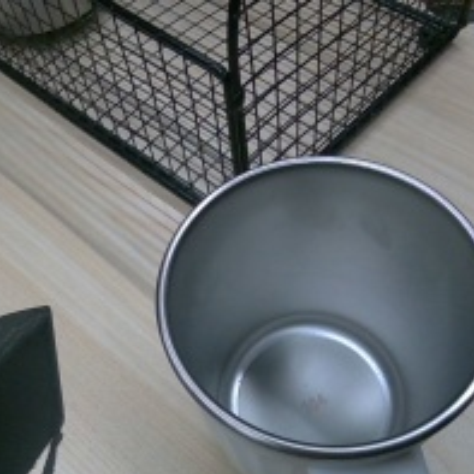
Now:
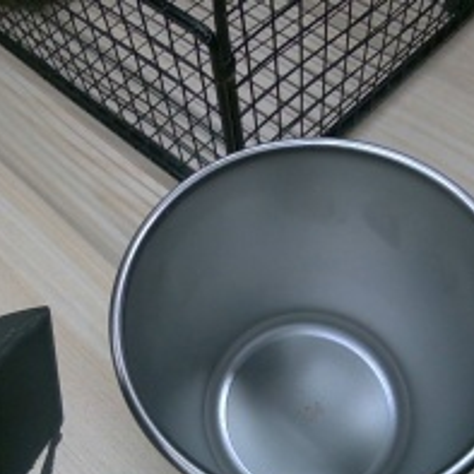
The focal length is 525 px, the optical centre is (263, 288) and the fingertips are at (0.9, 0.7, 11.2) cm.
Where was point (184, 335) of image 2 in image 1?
[204, 333]
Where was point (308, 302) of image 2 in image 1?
[311, 305]
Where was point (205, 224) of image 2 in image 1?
[226, 233]
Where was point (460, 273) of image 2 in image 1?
[444, 265]
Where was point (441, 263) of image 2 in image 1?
[428, 258]
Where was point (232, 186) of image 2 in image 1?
[250, 198]
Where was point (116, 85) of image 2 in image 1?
[127, 113]
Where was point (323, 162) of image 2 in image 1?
[327, 176]
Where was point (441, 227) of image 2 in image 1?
[427, 232]
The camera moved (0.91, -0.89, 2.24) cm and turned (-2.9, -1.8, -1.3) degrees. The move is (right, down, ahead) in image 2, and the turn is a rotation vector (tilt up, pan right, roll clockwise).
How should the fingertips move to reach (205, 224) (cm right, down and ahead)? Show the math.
Match in image 1: (226, 233)
Lens distortion: small
With the camera's turn undone = (226, 233) rotated by (2.9, 1.8, 1.3) degrees = (244, 205)
Shift in x = 244 − 205 = 39 px
Pixels from centre = 244 − 263 = -19 px
Depth = (focal length × move right − pixels from centre × move ahead) / shift = (525 × 0.91 − (-19) × 2.24) / 39 = (477.75 − (-42.56)) / 39 = 520.31 / 39 = 13.3 cm
Right of the camera = (x − centre x) × depth / focal length = (205 − 263) × 13.3 / 525 = -1.5 cm
Down from the camera = (y − centre y) × depth / focal length = (224 − 288) × 13.3 / 525 = -1.6 cm
Offset = (right, down, depth) − fingertips = (-1.5, -1.6, 13.3) − (0.9, 0.7, 11.2) = (-2.4, -2.3, 2.1) cm
Between the fingers? no
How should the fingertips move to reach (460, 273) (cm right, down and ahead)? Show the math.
Match in image 1: (444, 265)
Lens distortion: small
With the camera's turn undone = (444, 265) rotated by (2.9, 1.8, 1.3) degrees = (464, 242)
Shift in y = 242 − 273 = -31 px
Pixels from centre = 242 − 288 = -46 px
Depth = (focal length × move down − pixels from centre × move ahead) / shift = (525 × (-0.89) − (-46) × 2.24) / (-31) = (-467.25 − (-103.04)) / (-31) = -364.21 / (-31) = 11.7 cm
Right of the camera = (x − centre x) × depth / focal length = (460 − 263) × 11.7 / 525 = 4.4 cm
Down from the camera = (y − centre y) × depth / focal length = (273 − 288) × 11.7 / 525 = -0.3 cm
Offset = (right, down, depth) − fingertips = (4.4, -0.3, 11.7) − (0.9, 0.7, 11.2) = (3.5, -1.0, 0.5) cm
Between the fingers? maybe
